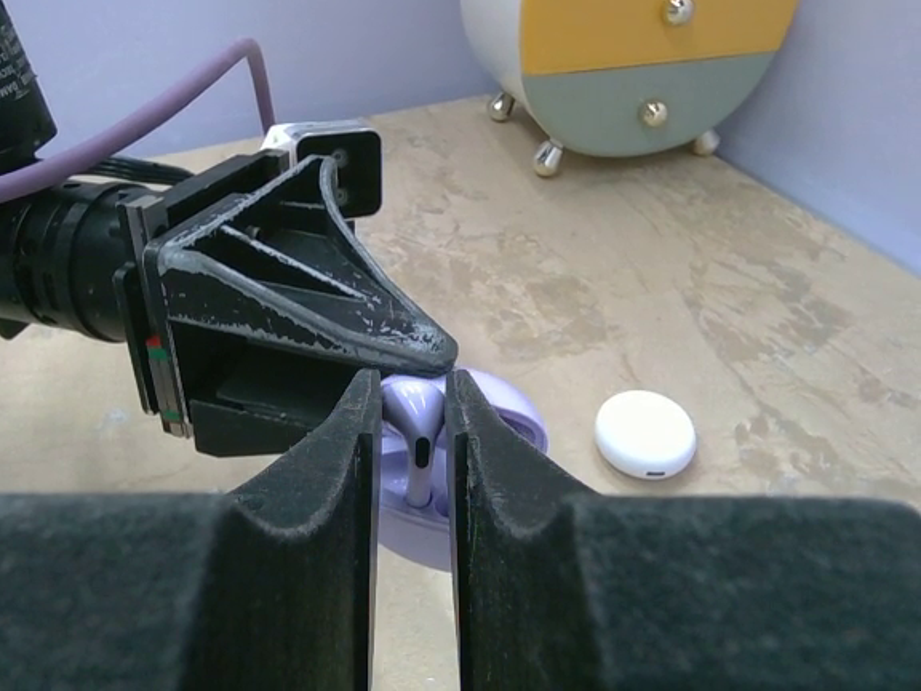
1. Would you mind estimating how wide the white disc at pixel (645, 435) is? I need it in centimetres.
roughly 4.7 cm
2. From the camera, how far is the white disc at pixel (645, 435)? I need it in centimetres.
About 30.8 cm.
